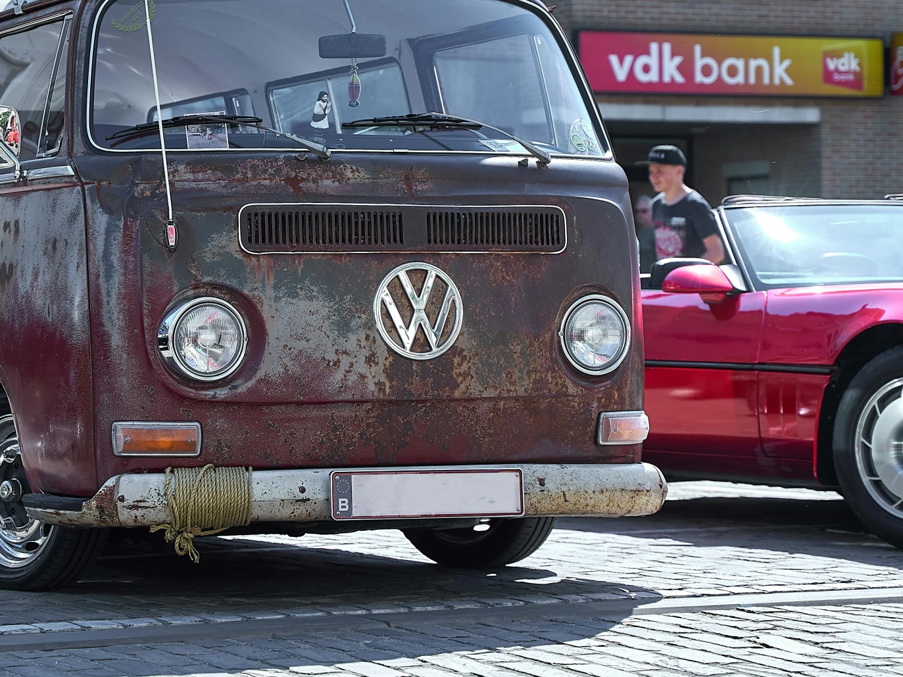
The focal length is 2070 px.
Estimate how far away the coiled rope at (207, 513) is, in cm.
635.5
